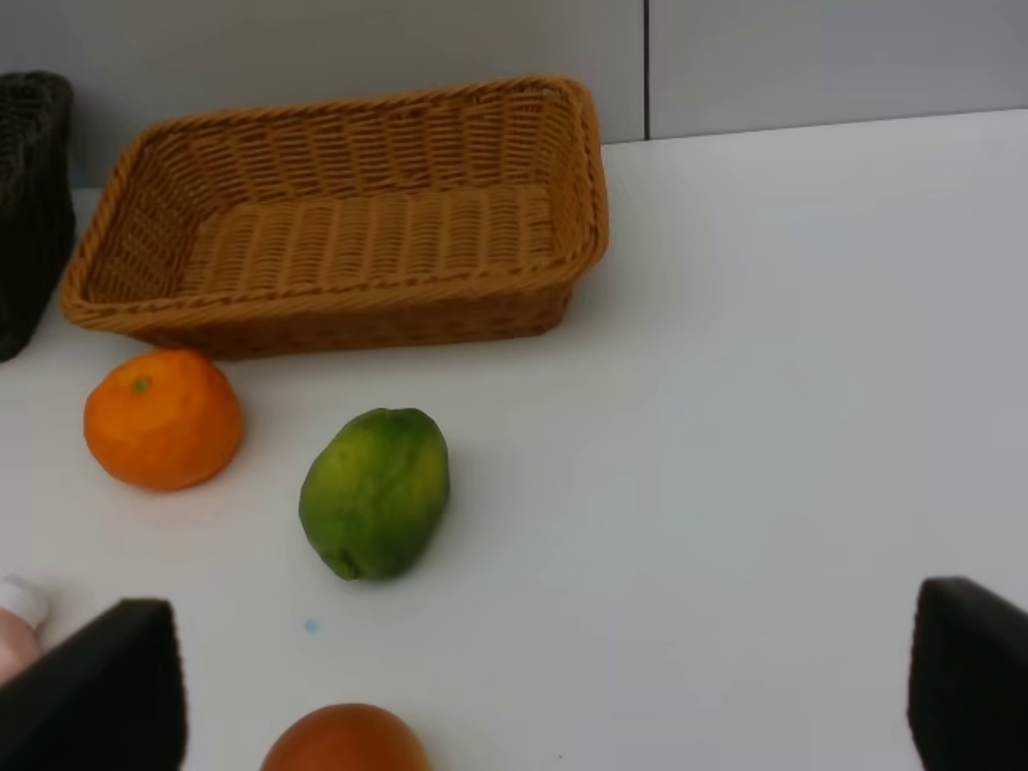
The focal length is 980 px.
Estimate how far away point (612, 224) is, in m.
0.622
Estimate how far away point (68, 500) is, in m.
0.506
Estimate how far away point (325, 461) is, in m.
0.437
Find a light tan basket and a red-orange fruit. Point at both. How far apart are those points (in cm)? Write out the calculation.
Light tan basket: pixel (346, 240), depth ≈ 63.6 cm
Red-orange fruit: pixel (342, 739), depth ≈ 34.9 cm
Gap across the image ≈ 22.6 cm
Depth gap = 63.6 − 34.9 = 28.7 cm
Distance = √(gap across the image² + depth gap²) = √(22.6² + 28.7²) = 36.5 cm
